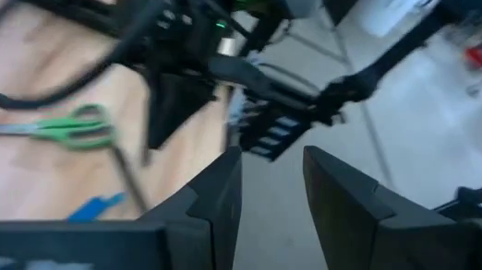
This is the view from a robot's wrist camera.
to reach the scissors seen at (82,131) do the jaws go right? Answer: No
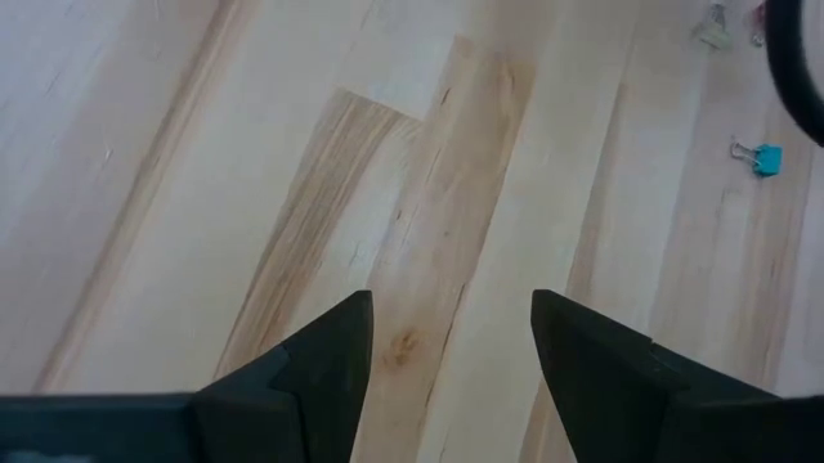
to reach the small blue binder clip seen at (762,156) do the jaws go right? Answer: Yes
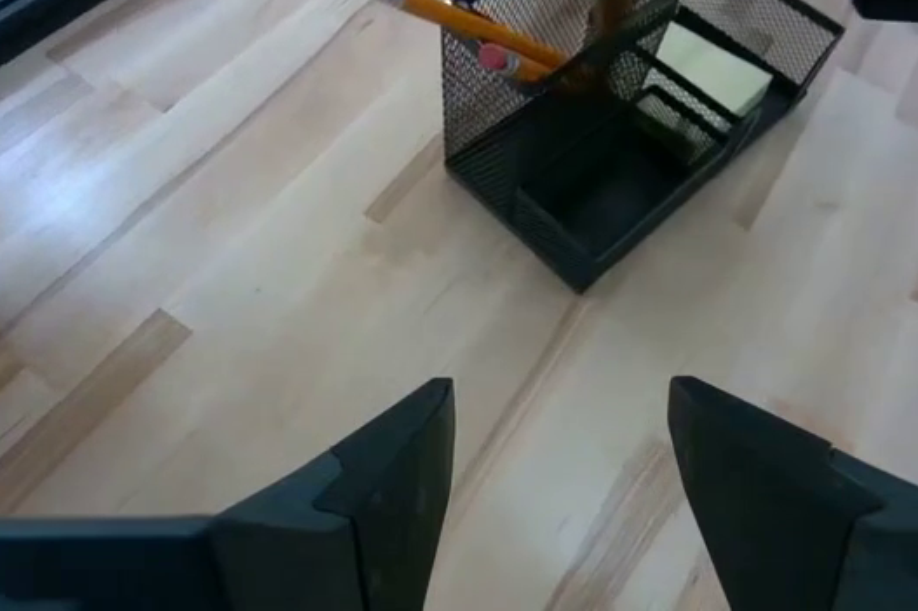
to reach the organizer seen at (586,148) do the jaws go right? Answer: Yes
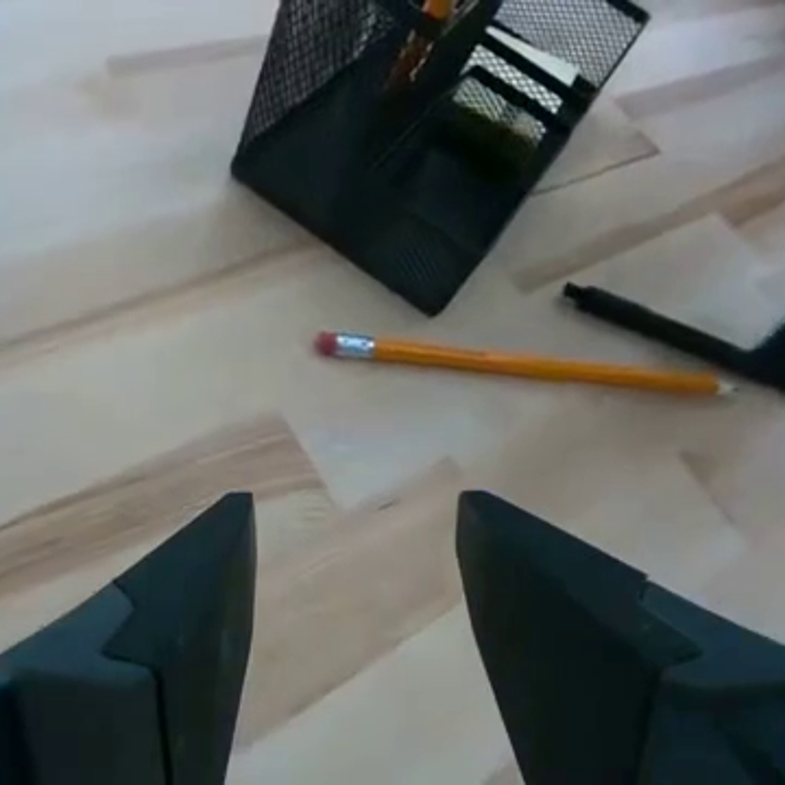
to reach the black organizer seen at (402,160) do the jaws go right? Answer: Yes
